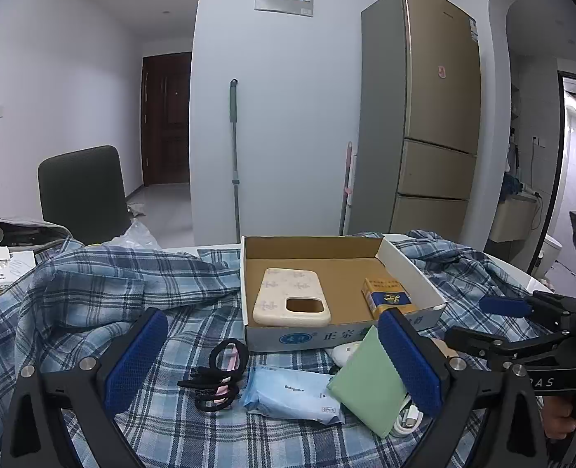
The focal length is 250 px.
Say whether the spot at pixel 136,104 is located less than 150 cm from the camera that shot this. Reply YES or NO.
NO

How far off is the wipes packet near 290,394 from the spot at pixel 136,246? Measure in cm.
27

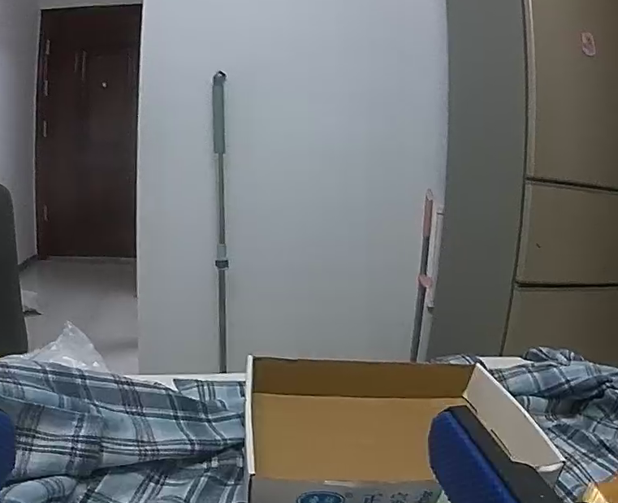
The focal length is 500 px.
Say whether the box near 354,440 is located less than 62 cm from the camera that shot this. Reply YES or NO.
YES

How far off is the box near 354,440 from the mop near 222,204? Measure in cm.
110

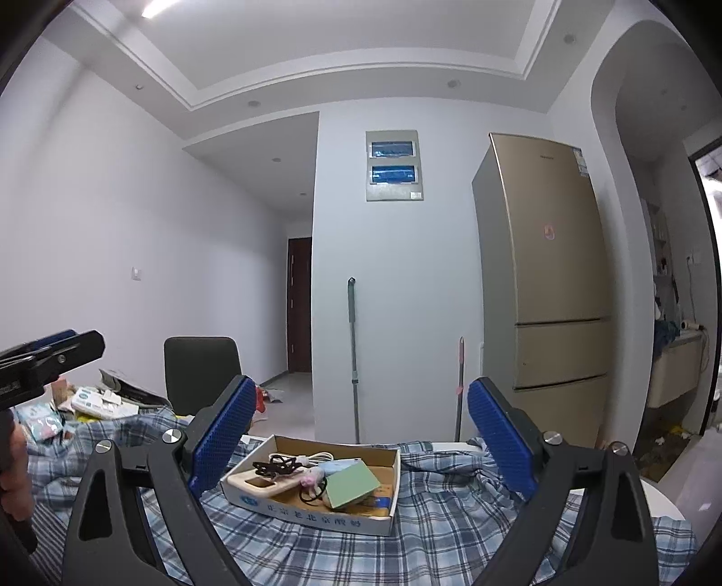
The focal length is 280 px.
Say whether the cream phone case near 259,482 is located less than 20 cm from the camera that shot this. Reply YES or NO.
NO

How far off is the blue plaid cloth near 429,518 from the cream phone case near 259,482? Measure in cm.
24

